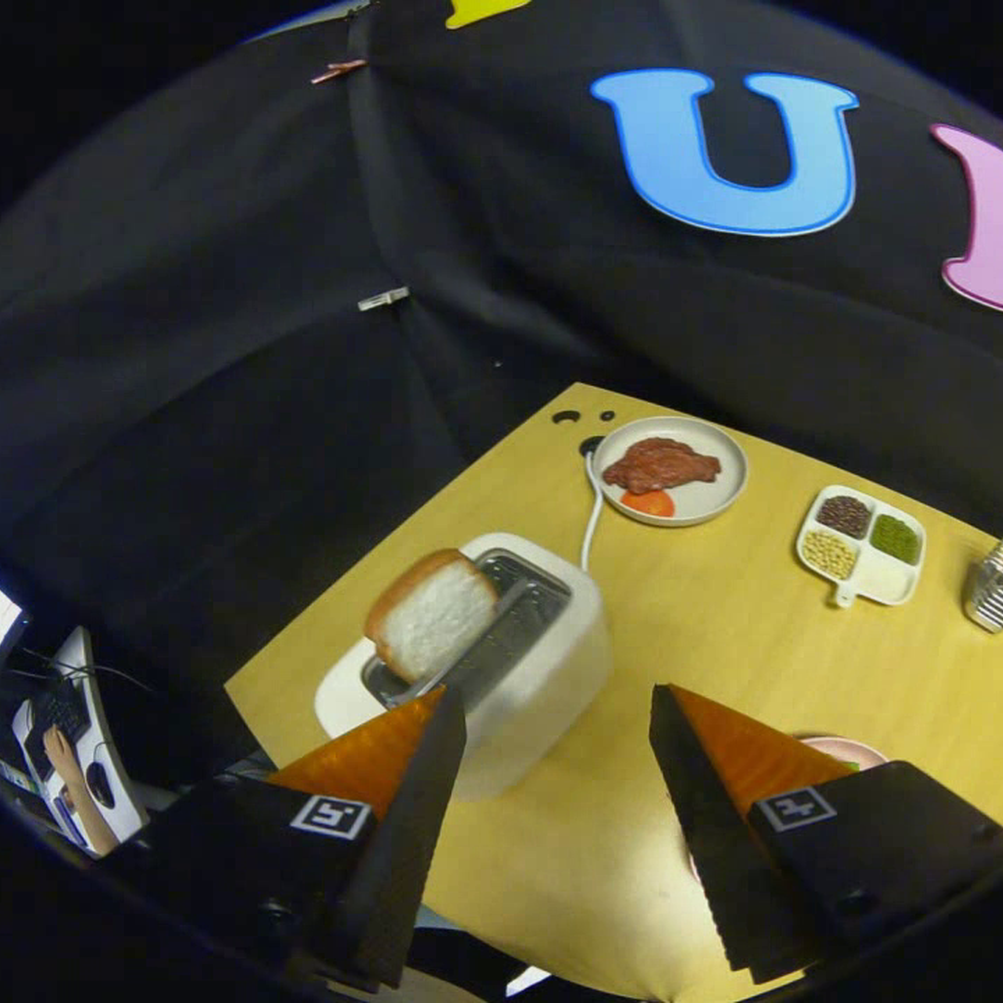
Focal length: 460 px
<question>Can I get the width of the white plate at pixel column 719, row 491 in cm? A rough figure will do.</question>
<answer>21 cm</answer>
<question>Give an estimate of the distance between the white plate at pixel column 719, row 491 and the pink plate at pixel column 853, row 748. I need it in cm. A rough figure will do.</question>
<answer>38 cm</answer>
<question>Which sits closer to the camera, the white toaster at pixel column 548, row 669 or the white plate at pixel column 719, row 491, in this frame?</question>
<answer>The white toaster</answer>
